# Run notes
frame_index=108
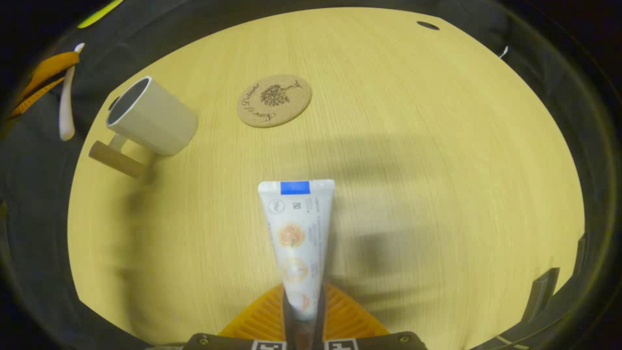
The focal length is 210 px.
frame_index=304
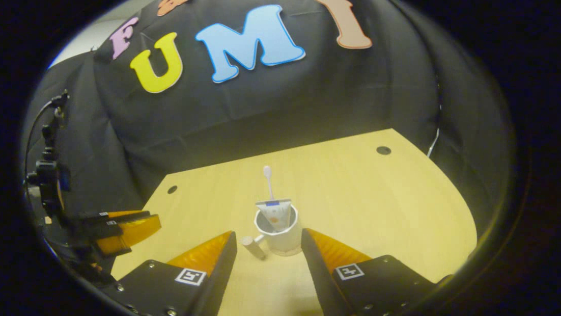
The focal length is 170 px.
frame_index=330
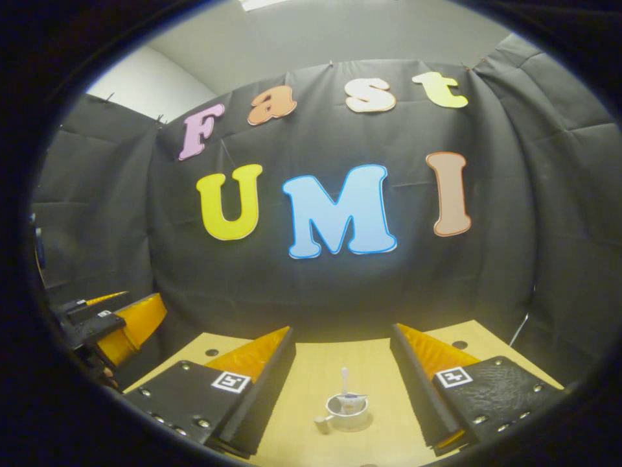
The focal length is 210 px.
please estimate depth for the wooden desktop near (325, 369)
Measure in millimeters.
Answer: Estimated at 494 mm.
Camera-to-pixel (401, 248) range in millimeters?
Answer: 614 mm.
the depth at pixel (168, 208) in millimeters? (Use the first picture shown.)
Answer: 211 mm from the camera.
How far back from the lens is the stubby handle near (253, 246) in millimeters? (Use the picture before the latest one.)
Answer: That's 236 mm.
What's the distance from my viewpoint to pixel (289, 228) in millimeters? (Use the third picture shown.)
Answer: It's about 687 mm away.
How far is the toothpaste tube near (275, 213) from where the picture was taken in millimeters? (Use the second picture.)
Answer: 212 mm, roughly.
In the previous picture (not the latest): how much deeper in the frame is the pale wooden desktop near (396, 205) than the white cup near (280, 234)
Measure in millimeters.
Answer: 78 mm behind.
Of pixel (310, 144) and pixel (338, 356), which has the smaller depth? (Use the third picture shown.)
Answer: Pixel (338, 356) sits closer.
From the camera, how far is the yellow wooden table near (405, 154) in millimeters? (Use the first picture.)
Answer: Roughly 191 mm from the viewpoint.
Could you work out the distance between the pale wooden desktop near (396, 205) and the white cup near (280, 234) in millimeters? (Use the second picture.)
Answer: Straight line: 297 mm.
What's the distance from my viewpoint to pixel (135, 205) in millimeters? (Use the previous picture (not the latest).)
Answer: Pixel (135, 205) sits about 638 mm away.
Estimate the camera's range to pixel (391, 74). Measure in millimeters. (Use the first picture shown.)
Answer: I'd say 236 mm.
